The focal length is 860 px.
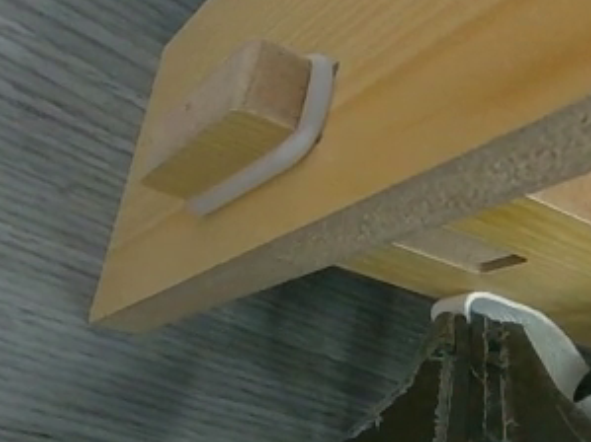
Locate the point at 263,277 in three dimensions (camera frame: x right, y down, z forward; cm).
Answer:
(-0.4, 0.7, 11.7)

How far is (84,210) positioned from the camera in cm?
18.2

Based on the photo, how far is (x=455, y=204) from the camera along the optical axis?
0.263 feet

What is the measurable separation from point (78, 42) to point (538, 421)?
0.132 m

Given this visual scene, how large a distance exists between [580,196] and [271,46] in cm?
4.4

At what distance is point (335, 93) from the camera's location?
0.099m

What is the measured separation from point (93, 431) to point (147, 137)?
5.8 centimetres

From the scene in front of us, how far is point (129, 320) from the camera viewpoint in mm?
166

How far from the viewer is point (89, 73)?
0.618 feet

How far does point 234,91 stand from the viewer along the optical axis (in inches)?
3.88

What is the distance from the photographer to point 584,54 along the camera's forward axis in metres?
0.060

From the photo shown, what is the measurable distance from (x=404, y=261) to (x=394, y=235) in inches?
1.82

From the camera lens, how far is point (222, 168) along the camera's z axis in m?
0.112

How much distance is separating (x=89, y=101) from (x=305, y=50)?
0.280ft

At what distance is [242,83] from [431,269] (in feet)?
0.178

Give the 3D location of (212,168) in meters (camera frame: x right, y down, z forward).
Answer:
(-0.010, -0.007, 0.113)

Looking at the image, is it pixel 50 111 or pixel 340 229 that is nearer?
pixel 340 229

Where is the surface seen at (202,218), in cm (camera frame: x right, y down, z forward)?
(-1.3, 0.0, 12.9)

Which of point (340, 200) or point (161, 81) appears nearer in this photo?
point (340, 200)

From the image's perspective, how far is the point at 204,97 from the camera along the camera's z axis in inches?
4.21

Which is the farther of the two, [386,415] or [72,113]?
[72,113]
